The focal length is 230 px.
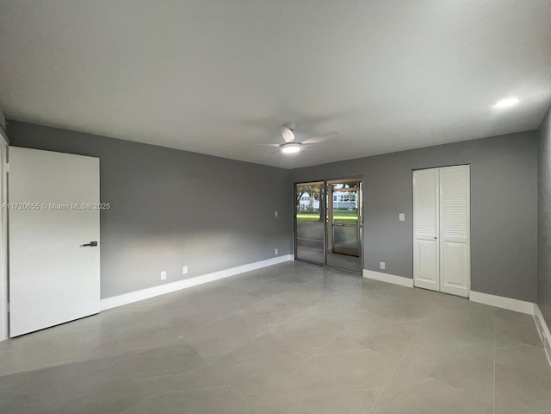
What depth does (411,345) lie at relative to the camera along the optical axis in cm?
233

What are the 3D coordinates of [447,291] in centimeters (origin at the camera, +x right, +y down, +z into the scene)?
(281, 137, 372)

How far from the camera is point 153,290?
3680 millimetres

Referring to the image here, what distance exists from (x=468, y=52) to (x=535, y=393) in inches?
100

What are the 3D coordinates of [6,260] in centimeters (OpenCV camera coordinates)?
(-294, 58, 248)

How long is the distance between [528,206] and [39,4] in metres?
5.05

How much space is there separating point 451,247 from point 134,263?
503 centimetres

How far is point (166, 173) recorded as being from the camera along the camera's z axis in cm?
387

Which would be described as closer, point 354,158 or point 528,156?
point 528,156

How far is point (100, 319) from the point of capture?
2.92 metres

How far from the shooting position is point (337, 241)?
679 centimetres

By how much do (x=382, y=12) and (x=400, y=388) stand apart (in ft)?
8.32

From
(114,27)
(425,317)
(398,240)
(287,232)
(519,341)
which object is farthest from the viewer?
(287,232)

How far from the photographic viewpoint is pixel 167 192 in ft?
12.8

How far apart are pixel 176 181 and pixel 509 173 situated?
5.06 metres

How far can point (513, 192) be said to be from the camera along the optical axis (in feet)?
10.3

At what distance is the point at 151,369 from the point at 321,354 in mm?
1540

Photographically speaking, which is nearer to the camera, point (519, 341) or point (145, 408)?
point (145, 408)

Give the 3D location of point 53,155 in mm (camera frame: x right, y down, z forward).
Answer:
(-2698, -623, 2768)

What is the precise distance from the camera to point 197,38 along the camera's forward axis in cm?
138

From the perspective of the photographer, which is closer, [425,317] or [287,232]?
[425,317]

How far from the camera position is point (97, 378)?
6.21ft

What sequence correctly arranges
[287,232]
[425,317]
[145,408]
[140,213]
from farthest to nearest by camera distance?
[287,232] → [140,213] → [425,317] → [145,408]
